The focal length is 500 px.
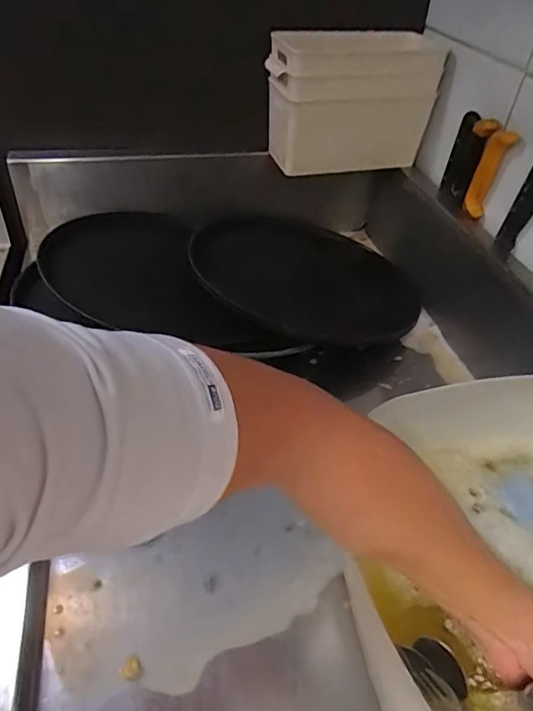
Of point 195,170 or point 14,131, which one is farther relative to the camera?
point 195,170

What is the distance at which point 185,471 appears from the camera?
0.218 meters

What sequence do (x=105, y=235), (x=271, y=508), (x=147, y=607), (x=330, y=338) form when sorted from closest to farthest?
1. (x=147, y=607)
2. (x=271, y=508)
3. (x=330, y=338)
4. (x=105, y=235)

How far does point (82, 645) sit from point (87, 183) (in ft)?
2.320

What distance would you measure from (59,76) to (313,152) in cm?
40.4

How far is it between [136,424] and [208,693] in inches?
14.22

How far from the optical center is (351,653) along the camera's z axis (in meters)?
0.471

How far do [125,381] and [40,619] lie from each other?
0.379 meters

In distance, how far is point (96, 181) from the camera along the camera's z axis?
2.821ft

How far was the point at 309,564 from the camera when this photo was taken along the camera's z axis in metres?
0.526

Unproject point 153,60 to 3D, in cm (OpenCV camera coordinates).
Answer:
(-12.3, -32.1, 54.8)

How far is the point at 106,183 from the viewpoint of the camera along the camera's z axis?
2.839 feet

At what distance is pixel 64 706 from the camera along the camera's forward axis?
0.421m

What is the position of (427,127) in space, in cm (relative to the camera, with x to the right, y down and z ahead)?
(27.1, -38.5, 84.8)

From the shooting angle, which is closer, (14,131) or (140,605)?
(140,605)

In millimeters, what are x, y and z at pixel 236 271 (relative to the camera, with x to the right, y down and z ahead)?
(-54, -152, 915)

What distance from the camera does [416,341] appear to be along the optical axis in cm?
82.0

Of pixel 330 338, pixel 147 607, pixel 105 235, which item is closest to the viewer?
pixel 147 607

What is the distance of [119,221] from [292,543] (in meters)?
0.596

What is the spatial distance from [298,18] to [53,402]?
28.79 inches

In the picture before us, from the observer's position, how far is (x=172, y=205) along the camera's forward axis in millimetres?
938

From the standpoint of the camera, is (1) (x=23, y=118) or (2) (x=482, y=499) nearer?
(2) (x=482, y=499)

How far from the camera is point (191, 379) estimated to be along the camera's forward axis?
231mm
